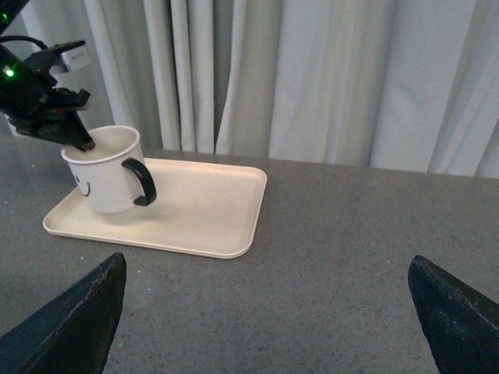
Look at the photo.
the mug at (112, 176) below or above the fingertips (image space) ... Above.
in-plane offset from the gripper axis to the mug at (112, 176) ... Left: 0.170 m, down: 0.133 m.
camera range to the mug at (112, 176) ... 0.432 m.
